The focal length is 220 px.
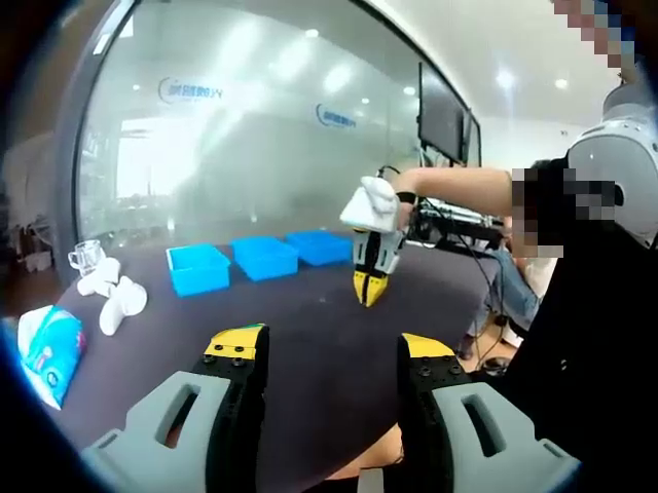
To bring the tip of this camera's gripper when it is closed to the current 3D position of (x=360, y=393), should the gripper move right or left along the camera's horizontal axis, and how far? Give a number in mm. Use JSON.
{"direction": "right", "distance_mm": 27}

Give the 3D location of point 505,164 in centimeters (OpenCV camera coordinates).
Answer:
(273.9, -118.8, 257.2)

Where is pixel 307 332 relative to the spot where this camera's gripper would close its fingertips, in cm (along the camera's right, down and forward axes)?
(-3.4, 7.5, 14.7)

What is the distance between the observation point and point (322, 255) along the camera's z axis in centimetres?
53.2

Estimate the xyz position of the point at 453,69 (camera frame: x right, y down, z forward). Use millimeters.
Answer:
(1262, -1802, 1528)

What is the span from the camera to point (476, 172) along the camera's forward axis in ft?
0.946

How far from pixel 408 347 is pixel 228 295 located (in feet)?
1.131

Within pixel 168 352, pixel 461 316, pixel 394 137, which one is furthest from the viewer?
pixel 394 137

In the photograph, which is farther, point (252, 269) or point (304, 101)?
point (304, 101)

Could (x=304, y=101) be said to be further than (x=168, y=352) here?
Yes

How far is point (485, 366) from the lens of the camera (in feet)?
3.094

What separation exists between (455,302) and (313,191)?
0.706 metres

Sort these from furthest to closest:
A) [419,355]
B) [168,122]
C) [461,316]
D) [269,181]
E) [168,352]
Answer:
1. [269,181]
2. [168,122]
3. [461,316]
4. [168,352]
5. [419,355]

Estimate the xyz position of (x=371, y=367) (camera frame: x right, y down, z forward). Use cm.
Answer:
(4.1, 14.3, 21.1)

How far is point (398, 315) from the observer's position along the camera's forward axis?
12.56 inches

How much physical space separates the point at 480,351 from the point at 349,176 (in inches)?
55.85

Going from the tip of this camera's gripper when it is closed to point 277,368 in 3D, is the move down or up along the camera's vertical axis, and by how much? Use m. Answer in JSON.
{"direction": "down", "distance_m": 0.090}

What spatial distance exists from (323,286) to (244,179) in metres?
0.494

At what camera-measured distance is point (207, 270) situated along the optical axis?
33.7 cm

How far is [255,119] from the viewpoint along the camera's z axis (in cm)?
65.4

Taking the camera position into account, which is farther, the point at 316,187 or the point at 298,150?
the point at 316,187

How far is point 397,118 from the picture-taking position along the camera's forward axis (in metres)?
1.191

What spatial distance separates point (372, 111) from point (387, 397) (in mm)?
1224

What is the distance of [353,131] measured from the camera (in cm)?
97.6

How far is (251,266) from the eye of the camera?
0.404m

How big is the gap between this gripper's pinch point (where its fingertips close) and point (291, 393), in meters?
0.114

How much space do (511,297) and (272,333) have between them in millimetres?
860
